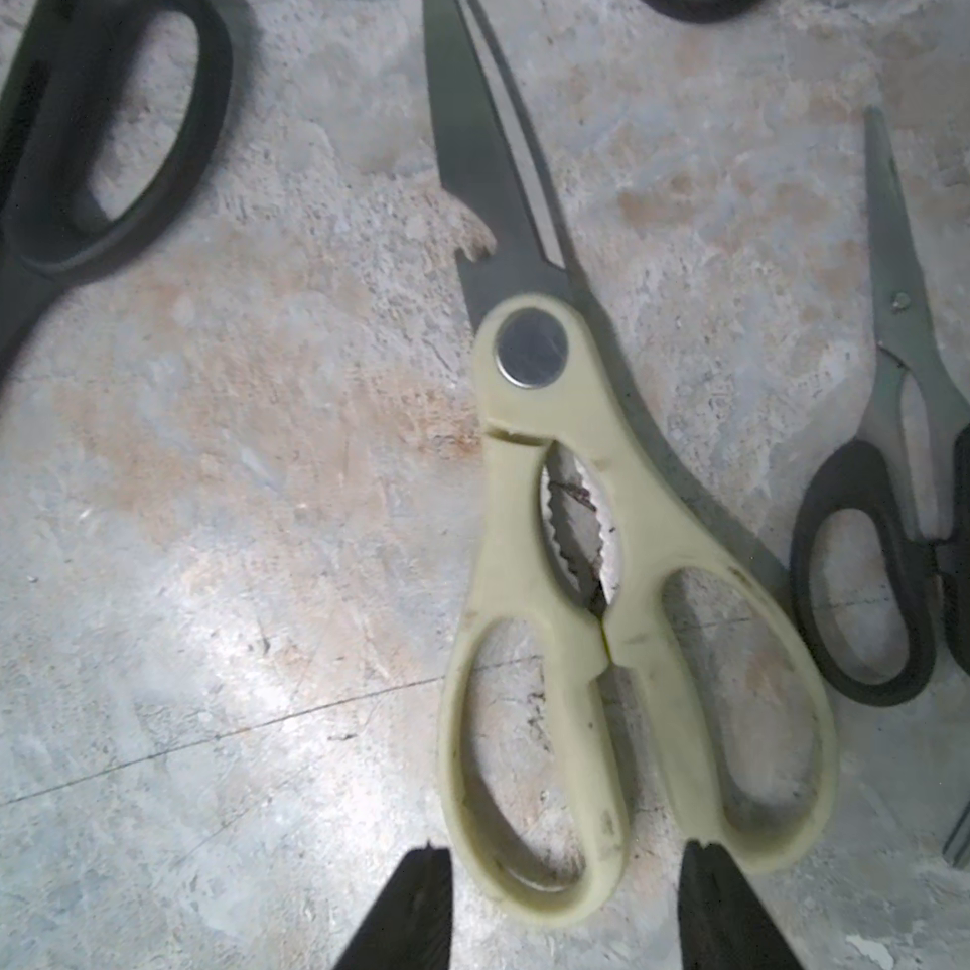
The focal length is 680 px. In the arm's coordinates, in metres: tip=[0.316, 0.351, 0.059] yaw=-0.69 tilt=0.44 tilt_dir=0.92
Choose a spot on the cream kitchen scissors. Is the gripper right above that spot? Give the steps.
Cream kitchen scissors: at (573, 487)
Going straight down, the gripper lands at: (561, 735)
Offset right in the picture: about 0.002 m
Offset up in the picture: about 0.051 m
Picture right, in the arm's axes = (cos(yaw), sin(yaw)) = (cos(-0.69), sin(-0.69)) = (0.771, -0.637)
Picture up, in the arm's axes = (-sin(yaw), cos(yaw)) = (0.637, 0.771)
Move = offset right * picture right + offset up * picture up = 0.002 * (0.771, -0.637) + 0.051 * (0.637, 0.771) = (0.034, 0.038) m
Target = tip + move = (0.316, 0.351) + (0.034, 0.038) = (0.350, 0.389) m
Distance to move = sqrt(0.034^2 + 0.038^2) = 0.051 m
Lined up (within 0.02 m)? 0.051 >= 0.02, so no
